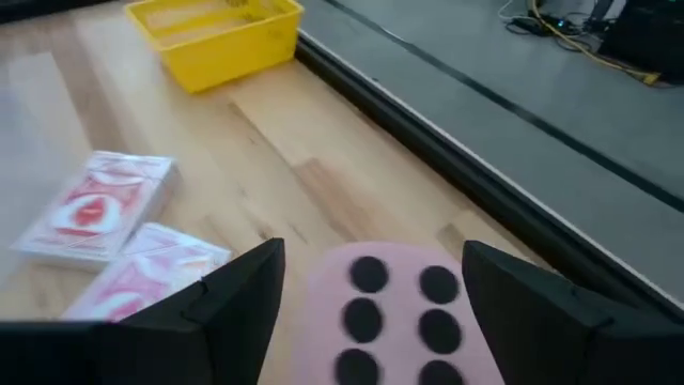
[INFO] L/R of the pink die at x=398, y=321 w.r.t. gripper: Right
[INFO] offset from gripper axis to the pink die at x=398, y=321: Right: 0.023 meters; down: 0.092 meters
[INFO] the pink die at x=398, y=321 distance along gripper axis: 0.075 meters
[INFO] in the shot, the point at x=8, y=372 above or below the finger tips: Below
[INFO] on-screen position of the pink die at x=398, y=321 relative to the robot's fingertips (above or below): Below
